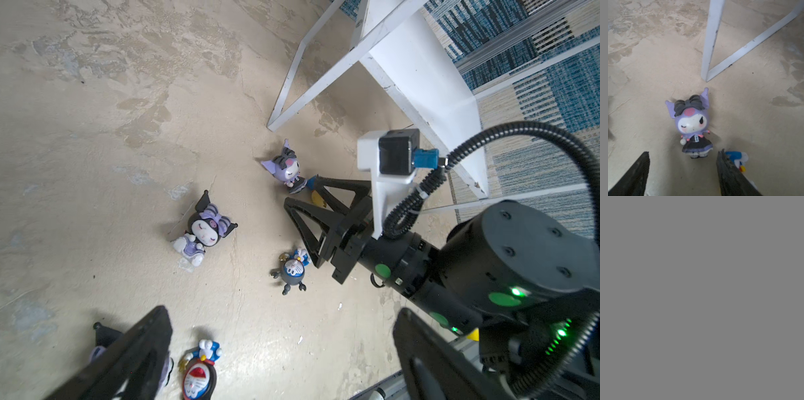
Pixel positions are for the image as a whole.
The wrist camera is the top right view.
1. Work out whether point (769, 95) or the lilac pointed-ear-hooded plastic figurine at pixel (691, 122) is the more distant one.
Point (769, 95)
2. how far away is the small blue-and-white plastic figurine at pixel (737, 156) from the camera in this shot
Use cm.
12.1 cm
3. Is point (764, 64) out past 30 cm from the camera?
No
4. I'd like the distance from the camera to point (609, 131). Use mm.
119 mm
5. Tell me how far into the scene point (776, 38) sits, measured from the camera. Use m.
0.206 m
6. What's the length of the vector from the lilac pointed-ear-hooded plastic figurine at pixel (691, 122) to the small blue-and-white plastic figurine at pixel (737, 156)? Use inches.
2.3 in
